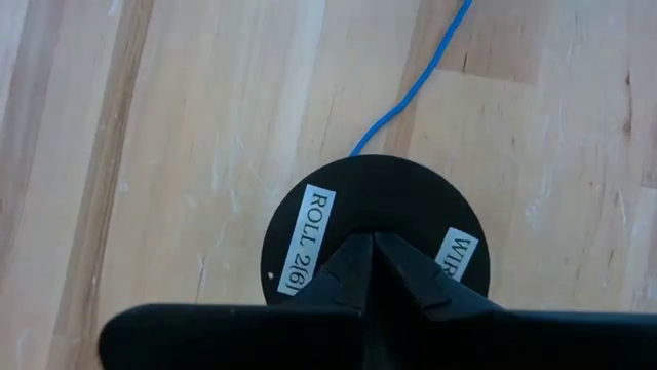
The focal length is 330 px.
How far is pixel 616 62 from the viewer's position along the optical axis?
5.06 inches

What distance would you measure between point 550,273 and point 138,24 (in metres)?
0.20

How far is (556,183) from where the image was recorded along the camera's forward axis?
0.416 feet

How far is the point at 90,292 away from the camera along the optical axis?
0.14m

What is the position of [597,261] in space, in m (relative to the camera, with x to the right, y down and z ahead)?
(0.100, 0.027, 0.124)

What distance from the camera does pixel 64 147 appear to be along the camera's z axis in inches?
5.57

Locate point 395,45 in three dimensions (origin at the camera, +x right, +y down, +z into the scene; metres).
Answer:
(0.026, -0.058, 0.135)

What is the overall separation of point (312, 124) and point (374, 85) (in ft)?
0.10

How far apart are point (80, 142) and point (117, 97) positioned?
2.5 centimetres

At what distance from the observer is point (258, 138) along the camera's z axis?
136 millimetres

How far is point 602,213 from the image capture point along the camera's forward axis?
0.12 meters

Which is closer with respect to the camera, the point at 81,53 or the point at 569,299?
the point at 569,299

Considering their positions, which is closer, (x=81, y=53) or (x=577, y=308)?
(x=577, y=308)

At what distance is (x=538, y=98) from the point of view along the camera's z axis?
130 millimetres

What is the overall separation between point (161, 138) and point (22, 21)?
0.280 ft

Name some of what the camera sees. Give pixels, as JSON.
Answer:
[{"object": "black spool", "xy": [375, 206]}]

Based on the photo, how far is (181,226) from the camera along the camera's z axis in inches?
5.34
